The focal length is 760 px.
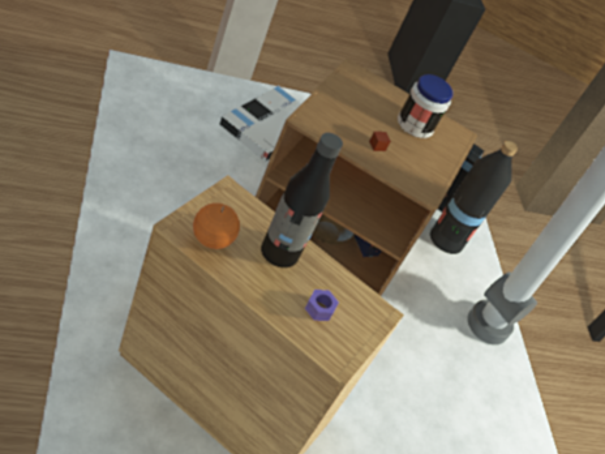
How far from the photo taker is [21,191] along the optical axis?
8.564 ft

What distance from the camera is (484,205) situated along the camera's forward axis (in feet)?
5.349

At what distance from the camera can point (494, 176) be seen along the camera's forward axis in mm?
1580

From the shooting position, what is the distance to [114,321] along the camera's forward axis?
4.499ft

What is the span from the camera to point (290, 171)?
1.533m

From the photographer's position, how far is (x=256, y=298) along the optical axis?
1.072m

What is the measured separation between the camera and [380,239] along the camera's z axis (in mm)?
1486

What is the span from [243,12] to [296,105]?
1101 mm

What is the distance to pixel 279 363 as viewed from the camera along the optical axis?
1080 mm

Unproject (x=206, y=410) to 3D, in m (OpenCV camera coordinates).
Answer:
(-0.152, 0.293, 1.256)

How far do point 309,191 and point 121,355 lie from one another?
518 millimetres

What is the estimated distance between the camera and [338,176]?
1568mm

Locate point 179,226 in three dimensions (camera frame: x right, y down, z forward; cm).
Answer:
(-17.6, -0.2, 111.3)

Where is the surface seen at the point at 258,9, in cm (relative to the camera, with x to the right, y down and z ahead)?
(-16.3, -81.2, 284.0)

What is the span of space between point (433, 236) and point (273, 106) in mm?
500

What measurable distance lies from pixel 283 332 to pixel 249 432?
248 mm

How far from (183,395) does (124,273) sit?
286 mm
